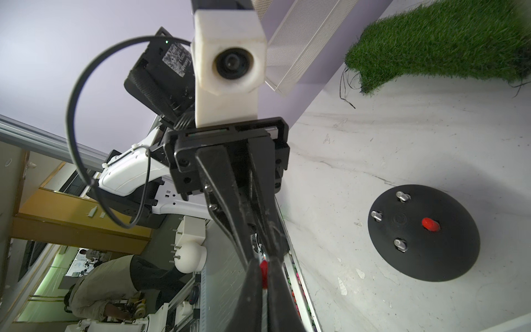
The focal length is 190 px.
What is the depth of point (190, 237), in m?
0.867
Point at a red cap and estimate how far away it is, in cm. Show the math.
Pixel: (430, 224)
Endpoints: (422, 220), (439, 229)
Span in the image = √((439 − 422)² + (229 − 220)²) = 19 px
Physical span ≈ 2.2 cm
Distance from the camera = focal length × physical span ÷ span in the image = 190 × 2.2 ÷ 19 = 22.0 cm
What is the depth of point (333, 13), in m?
0.433
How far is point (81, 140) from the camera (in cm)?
63.5
